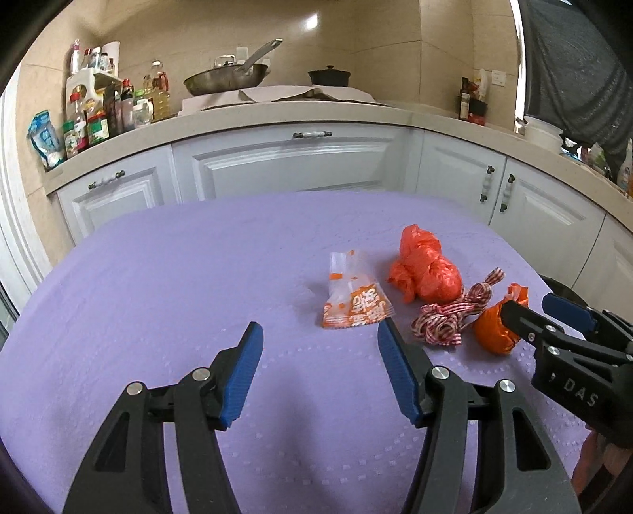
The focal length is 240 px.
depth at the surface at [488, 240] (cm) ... 30
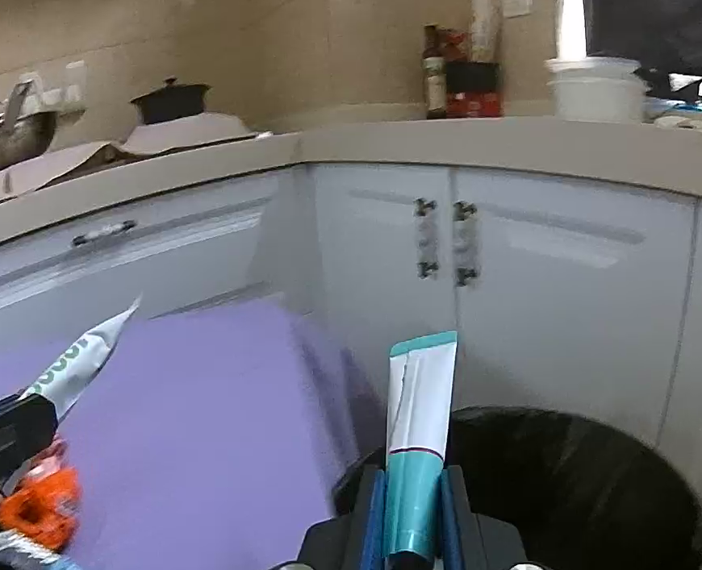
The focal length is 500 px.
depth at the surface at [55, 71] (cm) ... 104
